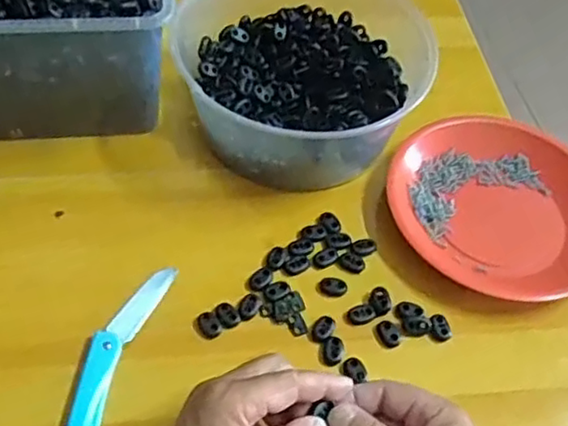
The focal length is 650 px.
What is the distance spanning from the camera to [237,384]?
14.42 inches

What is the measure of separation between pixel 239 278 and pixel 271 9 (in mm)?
286

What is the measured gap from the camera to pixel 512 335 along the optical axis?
508 millimetres

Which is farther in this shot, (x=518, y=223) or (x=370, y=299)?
(x=518, y=223)

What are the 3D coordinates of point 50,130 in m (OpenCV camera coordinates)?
(-0.211, -0.074, 0.588)

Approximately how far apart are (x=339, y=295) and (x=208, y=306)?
4.12 inches

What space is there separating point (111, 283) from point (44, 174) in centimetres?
13.3

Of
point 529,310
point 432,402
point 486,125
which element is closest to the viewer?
point 432,402

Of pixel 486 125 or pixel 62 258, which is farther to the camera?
pixel 486 125

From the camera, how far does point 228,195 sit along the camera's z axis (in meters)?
0.58

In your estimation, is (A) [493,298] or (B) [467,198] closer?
(A) [493,298]

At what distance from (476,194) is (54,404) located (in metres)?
0.39

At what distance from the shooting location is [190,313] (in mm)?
498

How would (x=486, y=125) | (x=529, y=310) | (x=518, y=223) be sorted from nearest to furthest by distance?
(x=529, y=310)
(x=518, y=223)
(x=486, y=125)

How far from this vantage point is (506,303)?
1.689 feet

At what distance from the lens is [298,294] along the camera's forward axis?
518 millimetres

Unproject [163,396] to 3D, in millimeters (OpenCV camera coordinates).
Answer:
(-85, 130, 462)

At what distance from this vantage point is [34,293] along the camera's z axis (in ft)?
1.67

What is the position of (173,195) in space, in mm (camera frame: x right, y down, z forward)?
(-97, -15, 571)

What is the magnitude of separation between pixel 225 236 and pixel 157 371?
12.9 cm

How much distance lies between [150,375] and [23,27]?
273 mm

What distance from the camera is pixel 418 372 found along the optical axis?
49.5cm

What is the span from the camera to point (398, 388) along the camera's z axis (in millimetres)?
412
